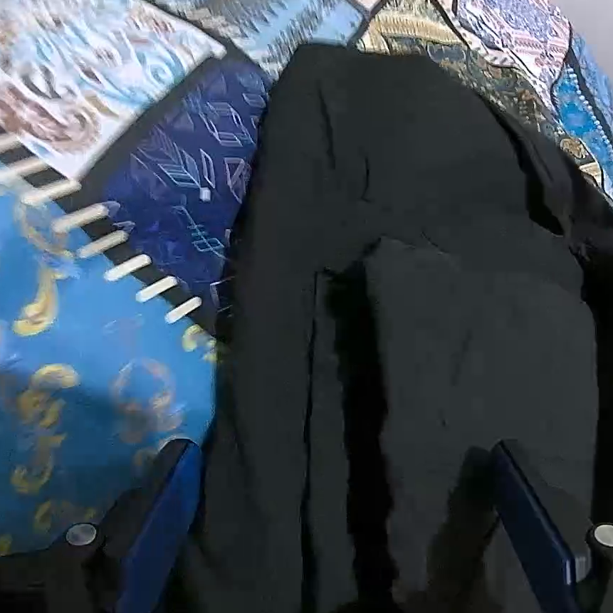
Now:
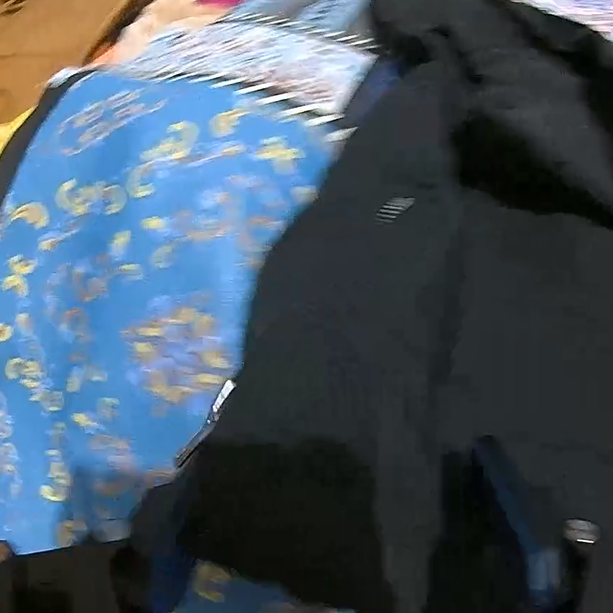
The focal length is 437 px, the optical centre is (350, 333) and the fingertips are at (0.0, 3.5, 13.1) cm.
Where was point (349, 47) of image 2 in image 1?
[187, 31]
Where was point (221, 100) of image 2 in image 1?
out of view
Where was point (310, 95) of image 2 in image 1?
[47, 144]
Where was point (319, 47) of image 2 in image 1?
[132, 33]
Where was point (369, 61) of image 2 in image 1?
[198, 60]
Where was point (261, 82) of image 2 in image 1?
out of view
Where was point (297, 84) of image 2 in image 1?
[32, 119]
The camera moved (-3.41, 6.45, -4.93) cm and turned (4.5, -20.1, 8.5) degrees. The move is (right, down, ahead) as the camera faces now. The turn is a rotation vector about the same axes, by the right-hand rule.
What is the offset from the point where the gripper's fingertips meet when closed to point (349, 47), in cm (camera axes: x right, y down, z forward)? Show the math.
Same point in image 1: (187, 31)
Lens distortion: too large to triangulate
Depth by eye ≈ 22.3 cm
Right of the camera ≈ 0.0 cm
Down from the camera ≈ -17.3 cm
From the fingertips = (right, down, depth) − fingertips = (0.0, -17.3, 22.3) − (0.0, 3.5, 13.1) = (0.0, -20.8, 9.2) cm
Between the fingers? no
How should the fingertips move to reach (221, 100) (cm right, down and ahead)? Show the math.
Same point in image 1: out of view, so can't triangulate
Depth by eye ≈ 14.2 cm
Right of the camera ≈ -4.8 cm
Down from the camera ≈ -8.8 cm
From the fingertips = (right, down, depth) − fingertips = (-4.8, -8.8, 14.2) − (0.0, 3.5, 13.1) = (-4.8, -12.3, 1.1) cm
Between the fingers? no
